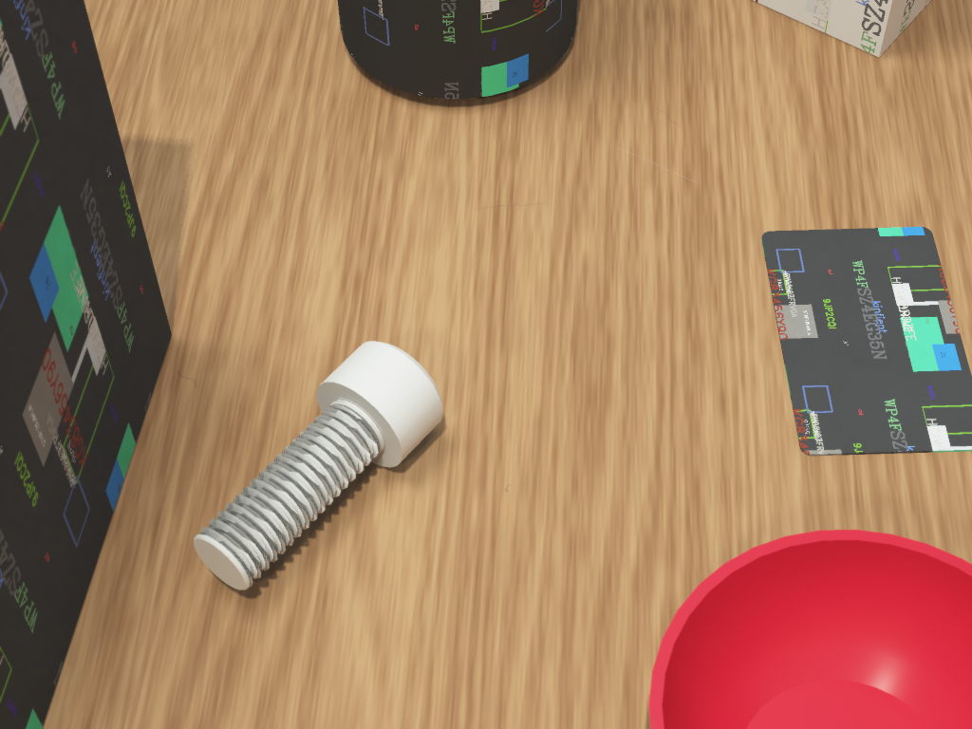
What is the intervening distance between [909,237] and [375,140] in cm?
17.7

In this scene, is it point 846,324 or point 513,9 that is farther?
point 513,9

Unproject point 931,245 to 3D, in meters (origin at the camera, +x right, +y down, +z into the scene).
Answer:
(0.140, -0.037, 0.498)

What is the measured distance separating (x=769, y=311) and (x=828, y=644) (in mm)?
119

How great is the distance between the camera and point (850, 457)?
450 millimetres

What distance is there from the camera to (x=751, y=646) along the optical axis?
39.8cm

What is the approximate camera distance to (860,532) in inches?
15.38

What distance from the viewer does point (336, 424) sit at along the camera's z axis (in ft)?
1.410

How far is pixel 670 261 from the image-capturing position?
496 mm

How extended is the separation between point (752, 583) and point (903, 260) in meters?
0.149

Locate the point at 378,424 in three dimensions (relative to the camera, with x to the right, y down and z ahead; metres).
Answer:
(-0.029, 0.016, 0.432)

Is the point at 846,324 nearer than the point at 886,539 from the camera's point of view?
No

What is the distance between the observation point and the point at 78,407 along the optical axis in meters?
0.404

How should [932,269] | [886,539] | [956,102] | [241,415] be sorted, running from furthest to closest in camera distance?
[956,102]
[932,269]
[241,415]
[886,539]

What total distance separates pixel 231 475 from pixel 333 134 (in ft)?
0.456

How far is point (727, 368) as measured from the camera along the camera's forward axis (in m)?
0.470

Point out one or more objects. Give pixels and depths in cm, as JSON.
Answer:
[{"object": "card", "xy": [869, 342], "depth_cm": 47.5}]

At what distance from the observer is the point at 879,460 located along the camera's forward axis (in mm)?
449
